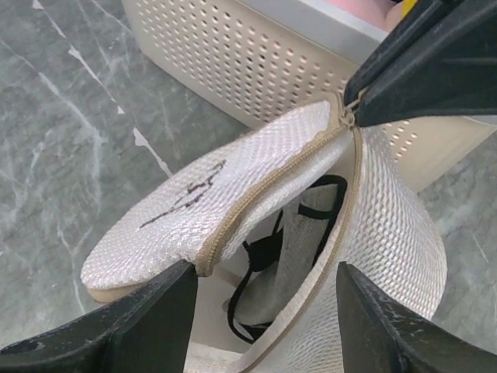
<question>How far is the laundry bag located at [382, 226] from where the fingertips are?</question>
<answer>Around 2.5 inches</answer>
